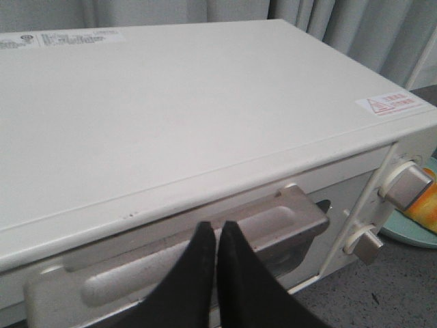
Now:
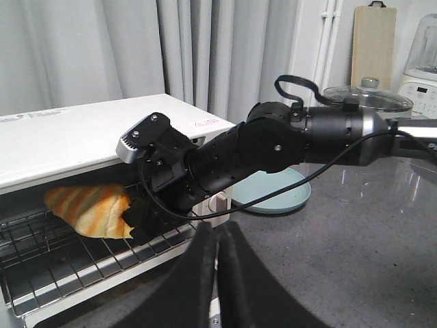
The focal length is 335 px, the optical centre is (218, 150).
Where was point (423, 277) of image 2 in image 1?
out of view
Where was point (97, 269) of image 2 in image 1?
out of view
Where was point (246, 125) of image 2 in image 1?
moved
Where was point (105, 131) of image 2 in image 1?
[190, 104]
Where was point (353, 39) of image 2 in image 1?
out of view
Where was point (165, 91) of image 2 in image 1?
[269, 14]
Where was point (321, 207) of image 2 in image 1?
out of view
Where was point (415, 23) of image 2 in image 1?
out of view
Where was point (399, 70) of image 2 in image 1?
out of view
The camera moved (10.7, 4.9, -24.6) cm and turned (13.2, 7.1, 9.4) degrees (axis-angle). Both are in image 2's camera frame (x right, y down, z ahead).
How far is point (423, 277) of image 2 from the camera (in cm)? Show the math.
Same point in image 1: out of view, so can't triangulate
Estimated depth ≈ 52.3 cm
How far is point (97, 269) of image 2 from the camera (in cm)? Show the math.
Same point in image 1: out of view, so can't triangulate
Estimated depth ≈ 43.6 cm
